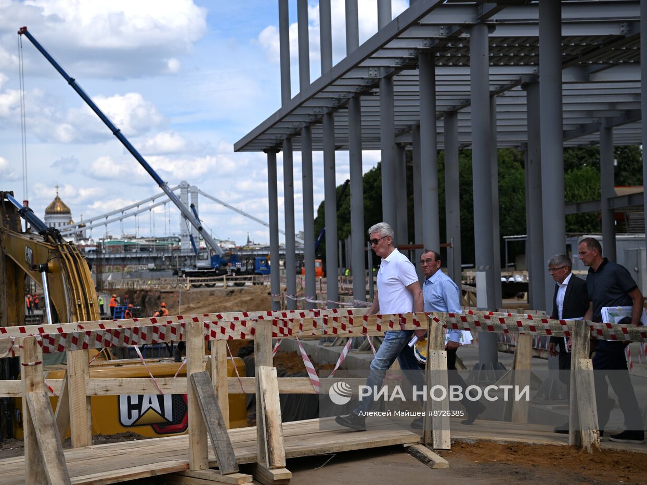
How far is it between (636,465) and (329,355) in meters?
11.7

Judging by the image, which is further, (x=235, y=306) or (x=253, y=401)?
(x=235, y=306)

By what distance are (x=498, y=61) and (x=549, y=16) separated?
4597 mm

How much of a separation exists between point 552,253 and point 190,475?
5.60 metres

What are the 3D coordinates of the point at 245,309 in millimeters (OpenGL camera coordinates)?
(-4520, -3844, -49510)

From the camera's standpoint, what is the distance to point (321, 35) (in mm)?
17922

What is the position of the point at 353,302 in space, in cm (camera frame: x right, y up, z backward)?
(60, -119, -1710)

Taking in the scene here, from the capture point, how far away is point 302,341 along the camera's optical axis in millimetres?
20607

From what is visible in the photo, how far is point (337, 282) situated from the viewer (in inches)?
747

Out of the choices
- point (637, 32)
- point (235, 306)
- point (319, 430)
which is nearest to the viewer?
point (319, 430)

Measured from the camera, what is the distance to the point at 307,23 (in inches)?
744

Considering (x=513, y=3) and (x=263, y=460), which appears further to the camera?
(x=513, y=3)

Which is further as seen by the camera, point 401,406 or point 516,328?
point 401,406

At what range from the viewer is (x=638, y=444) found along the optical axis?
6750 millimetres

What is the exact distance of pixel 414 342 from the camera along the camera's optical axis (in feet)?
25.0

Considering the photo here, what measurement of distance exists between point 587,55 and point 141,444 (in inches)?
411

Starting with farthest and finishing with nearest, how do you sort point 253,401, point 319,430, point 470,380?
point 253,401
point 470,380
point 319,430

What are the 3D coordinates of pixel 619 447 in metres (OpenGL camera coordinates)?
(2.29, -1.59, -6.67)

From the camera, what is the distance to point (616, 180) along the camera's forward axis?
69.1m

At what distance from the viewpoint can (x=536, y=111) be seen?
16207mm

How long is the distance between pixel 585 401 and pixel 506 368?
6150mm

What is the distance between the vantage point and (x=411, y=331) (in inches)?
293

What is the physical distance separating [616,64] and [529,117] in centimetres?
180
